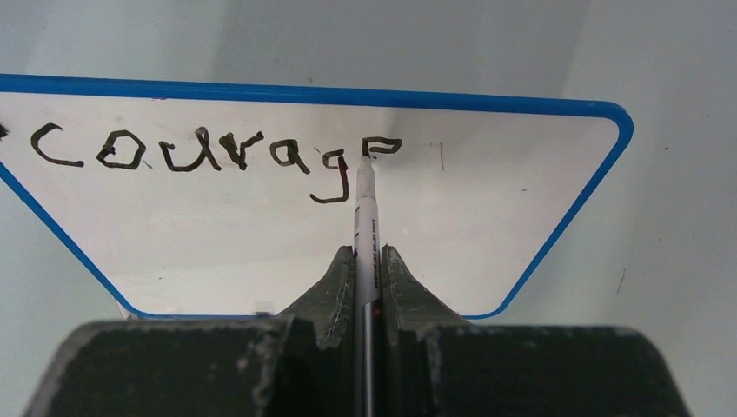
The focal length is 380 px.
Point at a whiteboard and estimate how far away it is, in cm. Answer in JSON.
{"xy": [208, 239], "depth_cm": 21.8}
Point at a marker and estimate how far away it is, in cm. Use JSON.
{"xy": [367, 249], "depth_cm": 12.9}
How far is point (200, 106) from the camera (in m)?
0.15
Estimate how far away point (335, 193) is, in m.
0.20
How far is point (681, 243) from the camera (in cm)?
34.5
